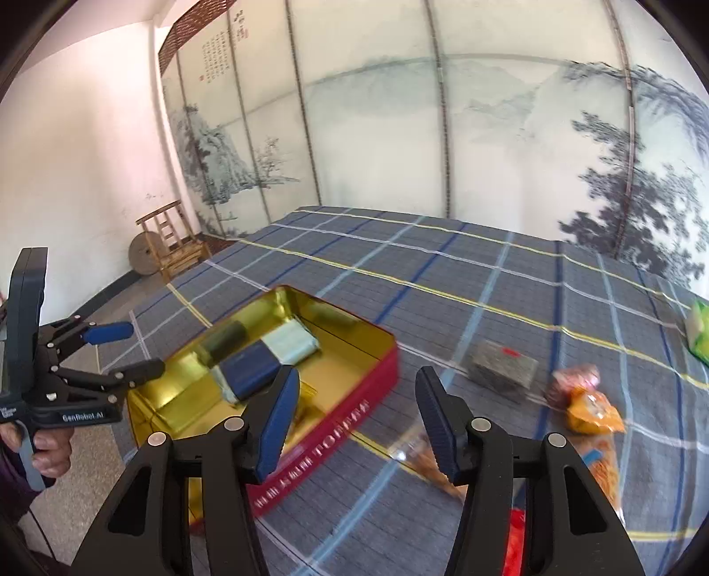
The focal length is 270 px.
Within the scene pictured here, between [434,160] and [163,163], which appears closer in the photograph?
[434,160]

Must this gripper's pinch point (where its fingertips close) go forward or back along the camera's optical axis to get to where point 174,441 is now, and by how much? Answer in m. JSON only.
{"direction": "back", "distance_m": 0.067}

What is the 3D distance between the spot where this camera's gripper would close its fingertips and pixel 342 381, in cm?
13.5

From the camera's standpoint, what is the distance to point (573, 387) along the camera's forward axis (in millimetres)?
169

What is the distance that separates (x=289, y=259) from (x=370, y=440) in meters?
0.378

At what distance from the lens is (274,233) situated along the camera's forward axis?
64.6cm

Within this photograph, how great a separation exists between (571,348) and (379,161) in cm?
72.0

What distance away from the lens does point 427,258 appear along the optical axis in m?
0.435

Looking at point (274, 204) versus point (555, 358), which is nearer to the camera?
point (555, 358)

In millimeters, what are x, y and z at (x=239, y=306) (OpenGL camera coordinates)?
(-178, -10, -390)

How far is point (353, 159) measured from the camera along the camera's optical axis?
2.612 ft

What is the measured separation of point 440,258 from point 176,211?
2232 millimetres

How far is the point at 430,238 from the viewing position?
50.0cm

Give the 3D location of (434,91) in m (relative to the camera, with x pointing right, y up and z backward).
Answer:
(0.203, 0.537, -0.526)

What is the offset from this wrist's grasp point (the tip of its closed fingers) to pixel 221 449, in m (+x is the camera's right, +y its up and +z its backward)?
(-0.037, -0.004, 0.070)

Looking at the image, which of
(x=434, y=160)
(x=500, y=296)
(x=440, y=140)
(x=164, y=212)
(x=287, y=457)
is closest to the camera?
(x=287, y=457)

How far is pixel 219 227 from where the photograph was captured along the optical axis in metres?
1.670

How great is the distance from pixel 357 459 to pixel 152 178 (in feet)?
10.620

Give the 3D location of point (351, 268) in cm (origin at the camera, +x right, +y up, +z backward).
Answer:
(-0.7, 5.1, -43.7)

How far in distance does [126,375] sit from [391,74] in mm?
837

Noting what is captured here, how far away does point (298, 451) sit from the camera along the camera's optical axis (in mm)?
158

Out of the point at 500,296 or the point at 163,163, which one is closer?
the point at 500,296

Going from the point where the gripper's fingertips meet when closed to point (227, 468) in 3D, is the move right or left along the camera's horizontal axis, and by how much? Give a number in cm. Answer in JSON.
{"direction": "left", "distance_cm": 3.3}

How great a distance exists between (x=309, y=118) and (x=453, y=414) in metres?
0.995

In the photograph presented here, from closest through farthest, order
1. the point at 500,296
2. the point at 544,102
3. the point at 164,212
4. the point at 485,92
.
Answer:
the point at 500,296 → the point at 544,102 → the point at 485,92 → the point at 164,212

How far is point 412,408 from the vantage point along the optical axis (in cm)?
22.2

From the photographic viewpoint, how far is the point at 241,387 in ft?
0.802
